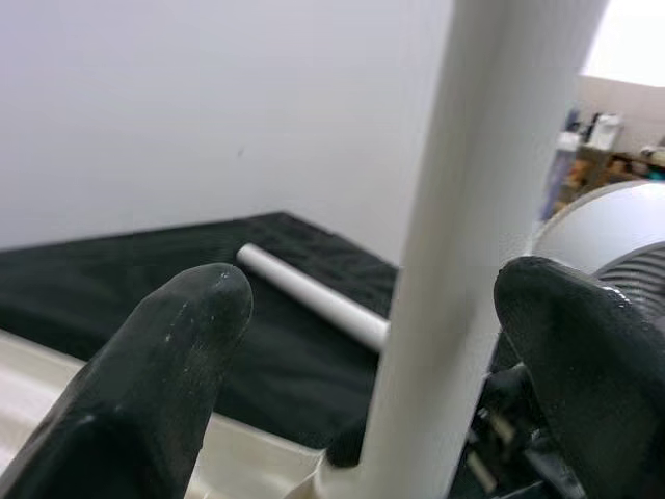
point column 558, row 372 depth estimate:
7.7 cm
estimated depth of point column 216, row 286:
8.4 cm
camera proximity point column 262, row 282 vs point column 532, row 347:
point column 532, row 347
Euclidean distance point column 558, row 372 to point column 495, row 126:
4.9 cm
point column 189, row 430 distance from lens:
6.8 cm
